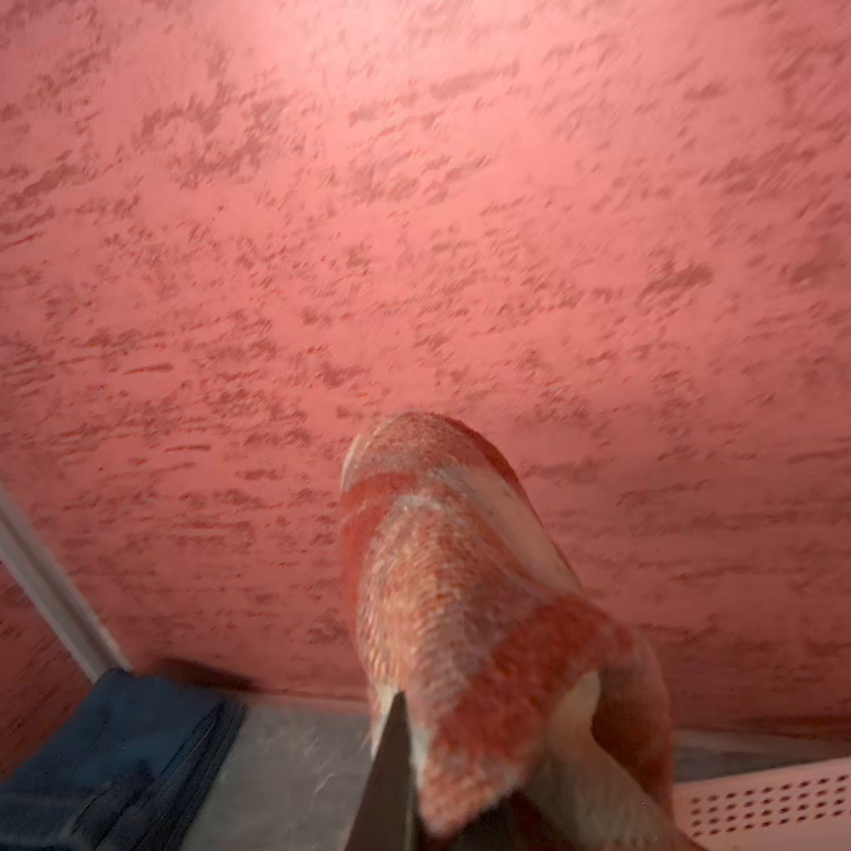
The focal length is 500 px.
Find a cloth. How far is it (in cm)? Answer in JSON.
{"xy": [91, 813], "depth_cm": 53.2}
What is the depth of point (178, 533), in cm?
62.3
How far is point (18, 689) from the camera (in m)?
0.710
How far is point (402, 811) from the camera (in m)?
0.066
